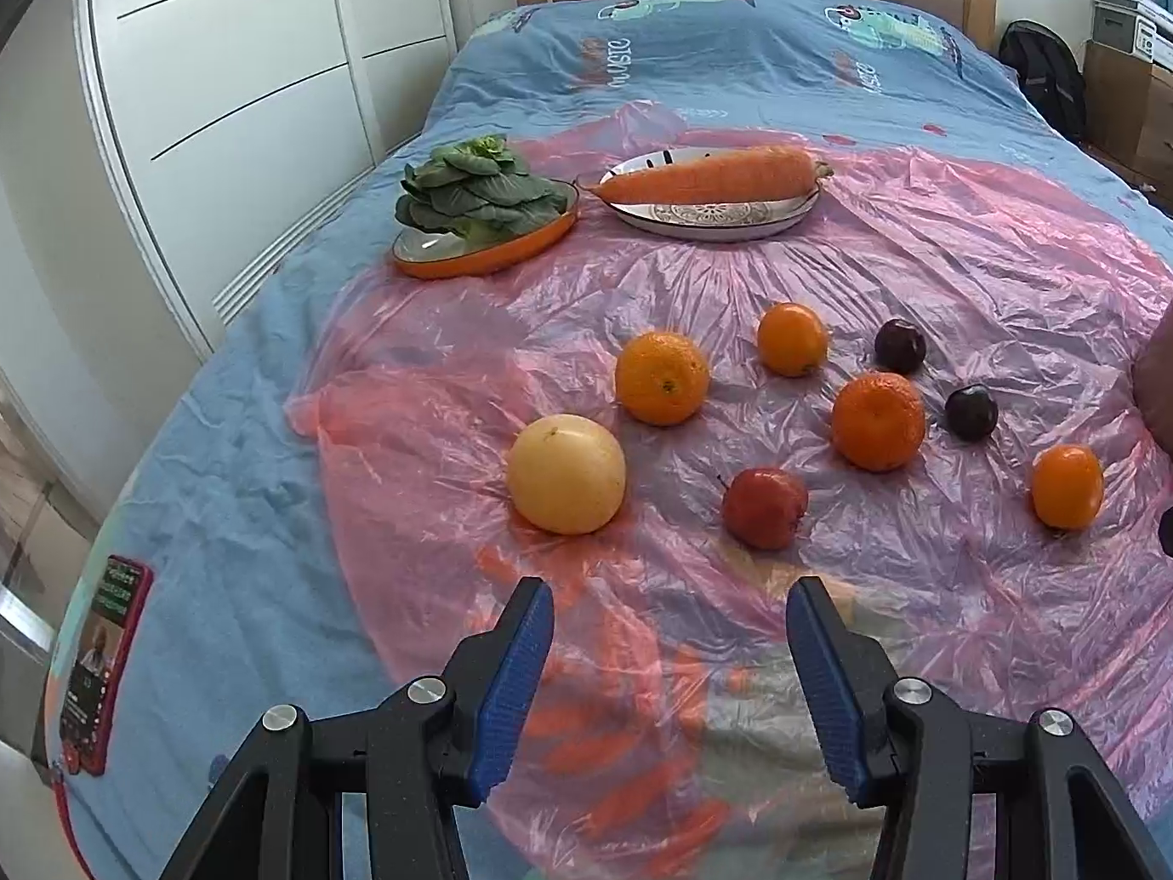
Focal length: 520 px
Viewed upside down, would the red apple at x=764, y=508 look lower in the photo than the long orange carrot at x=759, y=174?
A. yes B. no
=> B
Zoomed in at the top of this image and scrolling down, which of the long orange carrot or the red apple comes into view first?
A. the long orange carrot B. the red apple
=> A
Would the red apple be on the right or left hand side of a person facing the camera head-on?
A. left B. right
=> A
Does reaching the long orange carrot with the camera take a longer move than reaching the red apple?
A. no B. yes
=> B
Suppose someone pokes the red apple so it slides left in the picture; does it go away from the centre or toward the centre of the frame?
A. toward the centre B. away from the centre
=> A
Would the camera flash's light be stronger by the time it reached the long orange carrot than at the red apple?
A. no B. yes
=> A
